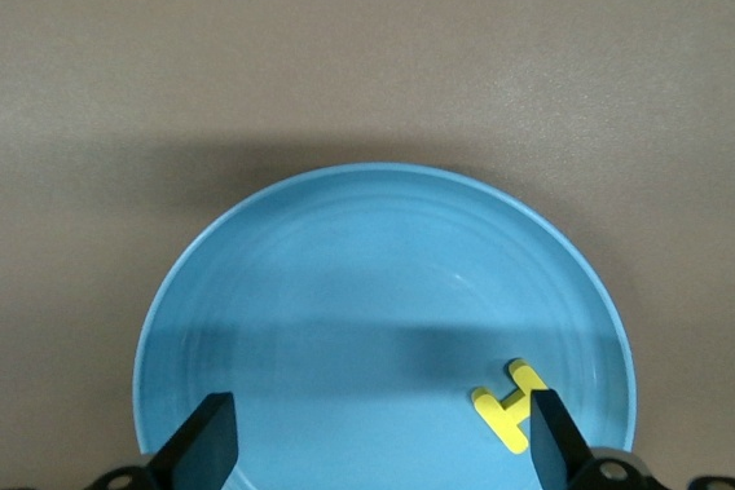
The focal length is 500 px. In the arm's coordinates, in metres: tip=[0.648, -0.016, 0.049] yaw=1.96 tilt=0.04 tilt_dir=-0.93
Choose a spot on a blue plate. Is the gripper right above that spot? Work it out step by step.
Blue plate: at (364, 294)
Spot straight below the gripper: (394, 341)
Gap right in the image ≈ -0.013 m
Gap up in the image ≈ 0.021 m
Image right, in the arm's axes = (cos(yaw), sin(yaw)) = (cos(1.96), sin(1.96)) = (-0.379, 0.925)
Image up, in the arm's axes = (-sin(yaw), cos(yaw)) = (-0.925, -0.379)
Move = gap right × image right + gap up × image up = -0.013 × (-0.379, 0.925) + 0.021 × (-0.925, -0.379) = (-0.014, -0.020) m
Goal = tip + move = (0.648, -0.016) + (-0.014, -0.020) = (0.634, -0.036) m
Length of the move = √((-0.014)² + (-0.020)²) = 0.024 m
Lined up (within 0.02 m)? 0.024 ≥ 0.02, so no
